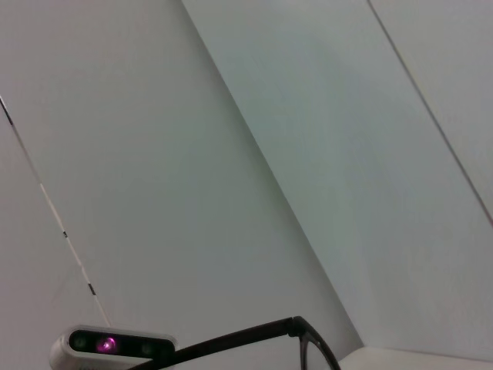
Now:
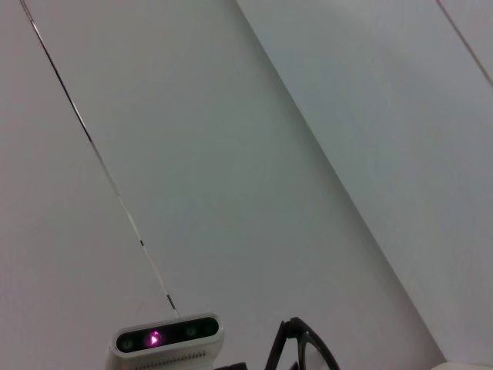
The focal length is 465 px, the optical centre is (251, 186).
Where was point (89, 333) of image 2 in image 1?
[5, 325]
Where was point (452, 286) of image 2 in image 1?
[371, 275]
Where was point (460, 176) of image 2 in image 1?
[378, 170]
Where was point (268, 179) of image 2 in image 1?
[199, 169]
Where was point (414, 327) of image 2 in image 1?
[337, 315]
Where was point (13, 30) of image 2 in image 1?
out of view
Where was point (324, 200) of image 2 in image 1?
[255, 192]
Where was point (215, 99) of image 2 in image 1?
[146, 87]
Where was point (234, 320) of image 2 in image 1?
[160, 310]
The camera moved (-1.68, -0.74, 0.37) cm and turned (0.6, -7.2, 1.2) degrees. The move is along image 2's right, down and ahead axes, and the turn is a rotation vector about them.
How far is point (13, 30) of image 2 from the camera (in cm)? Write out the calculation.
Same point in image 1: out of view, so can't triangulate
Depth ≈ 74.1 cm
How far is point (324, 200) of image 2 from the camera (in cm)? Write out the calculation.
Same point in image 1: (255, 192)
Lens distortion: small
With the camera's turn undone = (255, 192) rotated by (-0.6, 7.2, -1.2) degrees = (314, 196)
Parallax in x = 314 - 324 = -10 px
Pixels from centre = 314 - 251 = 63 px
Depth = (focal length · move right - pixels from centre · move ahead) / parallax = (465 · (-1.68) - 63 · 0.37) / (-10) = (-781.2 - 23.31) / (-10) = -804.51 / (-10) = 80.5 cm
